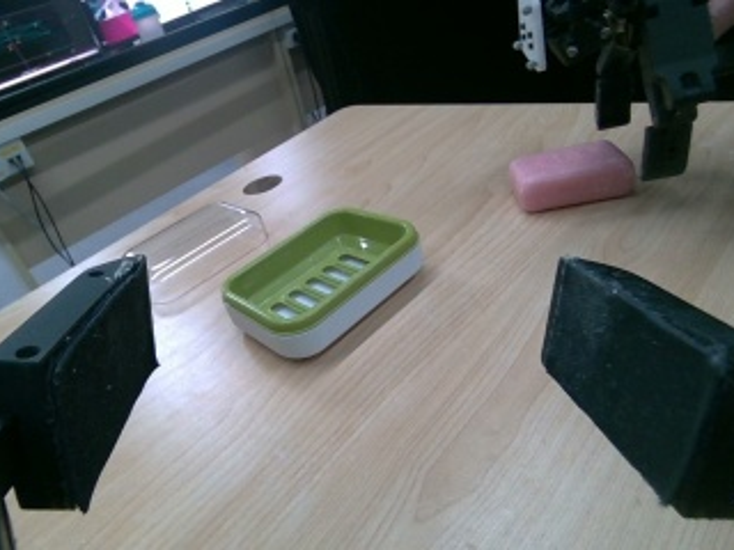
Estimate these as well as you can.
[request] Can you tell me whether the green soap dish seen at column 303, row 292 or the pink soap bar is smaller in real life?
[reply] The pink soap bar.
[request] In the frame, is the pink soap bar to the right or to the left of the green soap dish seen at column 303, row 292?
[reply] Right.
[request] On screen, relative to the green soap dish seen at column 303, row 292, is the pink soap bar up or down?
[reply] Up.
